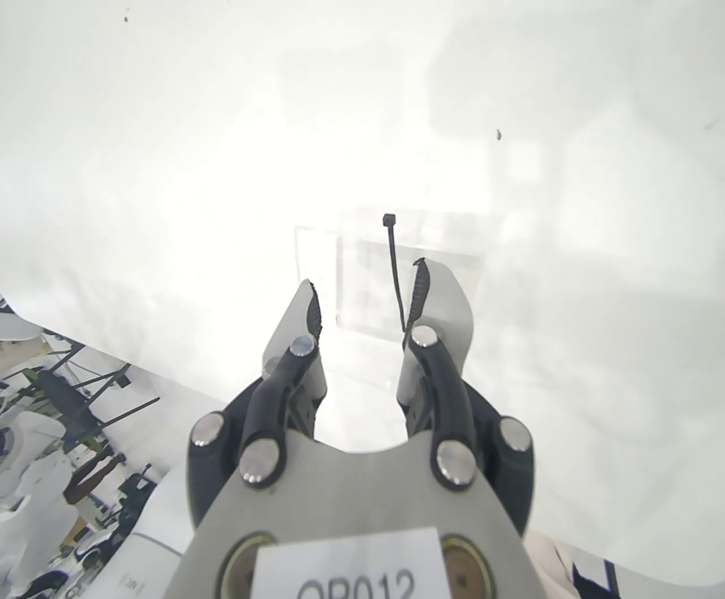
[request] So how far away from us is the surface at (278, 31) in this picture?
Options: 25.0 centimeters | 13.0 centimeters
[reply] 13.0 centimeters
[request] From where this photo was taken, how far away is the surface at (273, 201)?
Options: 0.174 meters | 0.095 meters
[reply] 0.174 meters
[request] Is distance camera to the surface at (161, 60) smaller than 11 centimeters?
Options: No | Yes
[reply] No
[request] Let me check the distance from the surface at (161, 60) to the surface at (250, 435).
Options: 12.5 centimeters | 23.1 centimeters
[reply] 23.1 centimeters
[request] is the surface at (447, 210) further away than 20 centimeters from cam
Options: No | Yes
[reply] No
